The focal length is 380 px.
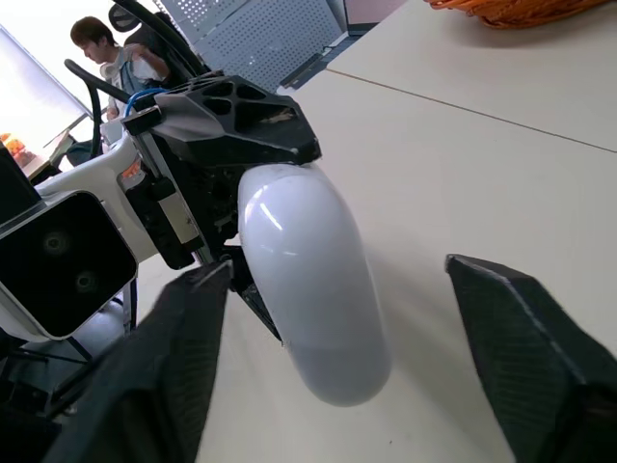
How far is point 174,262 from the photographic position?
0.562ft

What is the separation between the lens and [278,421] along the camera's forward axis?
0.233m

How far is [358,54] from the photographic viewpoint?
59.5cm

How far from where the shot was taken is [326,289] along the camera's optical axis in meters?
0.073

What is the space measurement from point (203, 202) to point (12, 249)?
0.067 metres

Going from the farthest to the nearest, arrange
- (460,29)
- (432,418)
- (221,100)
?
1. (460,29)
2. (432,418)
3. (221,100)

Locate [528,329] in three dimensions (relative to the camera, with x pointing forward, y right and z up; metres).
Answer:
(0.065, 0.039, -0.017)

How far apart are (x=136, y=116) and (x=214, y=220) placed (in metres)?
0.049

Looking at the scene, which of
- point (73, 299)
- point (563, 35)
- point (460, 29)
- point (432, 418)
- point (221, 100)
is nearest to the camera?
point (221, 100)

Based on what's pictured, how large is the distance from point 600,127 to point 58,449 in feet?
1.070

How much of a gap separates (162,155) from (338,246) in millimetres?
99

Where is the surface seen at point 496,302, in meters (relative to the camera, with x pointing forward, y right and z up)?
(0.076, 0.038, -0.015)

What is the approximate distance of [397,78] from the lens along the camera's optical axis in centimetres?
46.0

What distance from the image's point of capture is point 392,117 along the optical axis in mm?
405

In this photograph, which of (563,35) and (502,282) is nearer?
(502,282)

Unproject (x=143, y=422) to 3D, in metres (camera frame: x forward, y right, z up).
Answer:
(0.061, -0.028, -0.032)

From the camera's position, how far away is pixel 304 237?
72 millimetres

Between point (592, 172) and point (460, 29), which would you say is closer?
point (592, 172)

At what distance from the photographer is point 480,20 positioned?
0.415 meters

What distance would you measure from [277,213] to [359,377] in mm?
40

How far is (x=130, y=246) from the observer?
16.6 centimetres

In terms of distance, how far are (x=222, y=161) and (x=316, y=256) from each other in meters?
0.044

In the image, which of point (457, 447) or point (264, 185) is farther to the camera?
point (457, 447)
